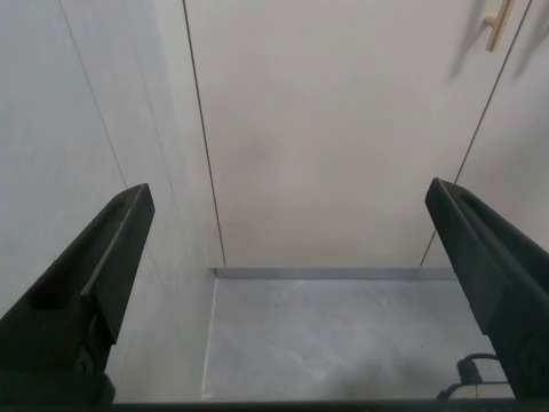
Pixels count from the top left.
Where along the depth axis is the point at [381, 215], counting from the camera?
Depth: 26.3 inches.
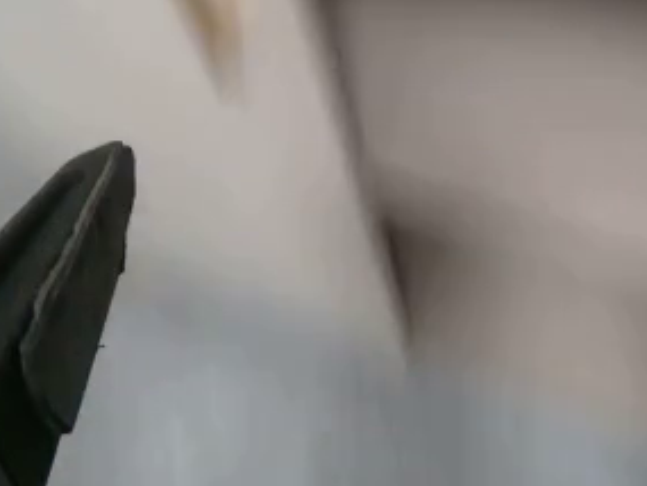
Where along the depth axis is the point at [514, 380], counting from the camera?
Depth: 27.3 inches.
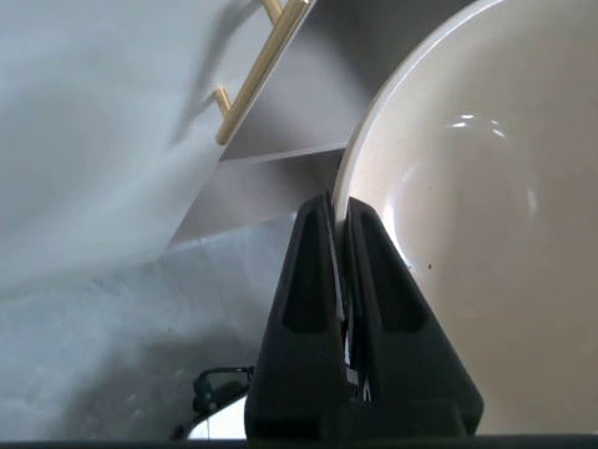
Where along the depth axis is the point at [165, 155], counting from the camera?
Depth: 14.1 inches.
